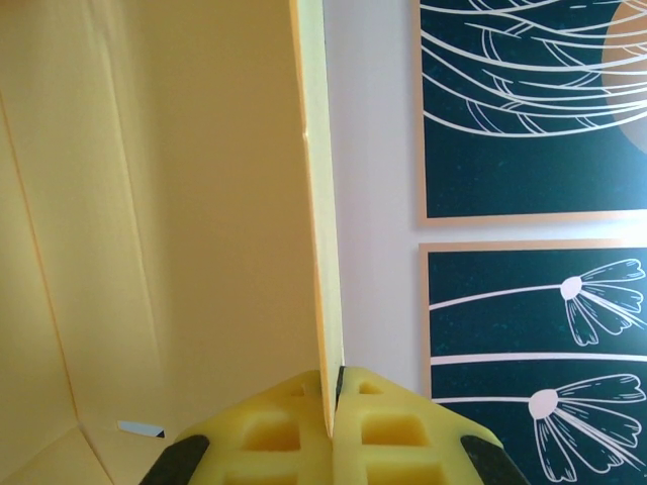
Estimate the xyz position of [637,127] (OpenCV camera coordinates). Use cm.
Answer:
(34.9, -13.2, 44.0)

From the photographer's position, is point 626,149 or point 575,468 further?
point 575,468

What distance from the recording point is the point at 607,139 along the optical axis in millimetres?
448

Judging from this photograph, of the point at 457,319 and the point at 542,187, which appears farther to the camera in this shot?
the point at 457,319

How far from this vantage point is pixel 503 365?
1.642 ft

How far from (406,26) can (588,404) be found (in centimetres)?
51.2

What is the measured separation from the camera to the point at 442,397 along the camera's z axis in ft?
1.72

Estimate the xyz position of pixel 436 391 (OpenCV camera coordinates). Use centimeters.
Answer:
(14.9, 19.1, 52.5)

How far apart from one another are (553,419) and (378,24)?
539mm

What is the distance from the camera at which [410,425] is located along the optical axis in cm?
6.9

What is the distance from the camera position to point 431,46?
0.48 m

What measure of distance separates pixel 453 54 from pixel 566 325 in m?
0.36

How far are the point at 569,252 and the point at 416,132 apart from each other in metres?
0.23

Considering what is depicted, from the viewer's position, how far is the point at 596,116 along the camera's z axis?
0.45 m

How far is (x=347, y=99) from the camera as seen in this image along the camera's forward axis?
51.4 cm

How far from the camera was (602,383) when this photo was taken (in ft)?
1.55

